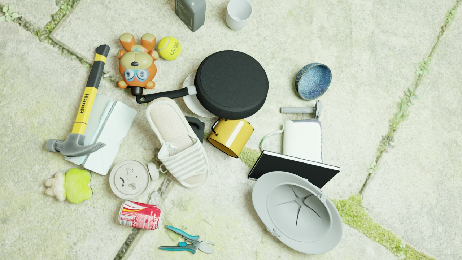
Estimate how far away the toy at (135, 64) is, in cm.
91.1
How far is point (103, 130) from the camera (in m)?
0.858
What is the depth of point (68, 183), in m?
0.843
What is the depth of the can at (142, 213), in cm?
86.8
